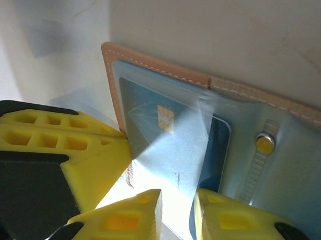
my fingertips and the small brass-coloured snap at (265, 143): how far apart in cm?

Approximately 4.8 centimetres

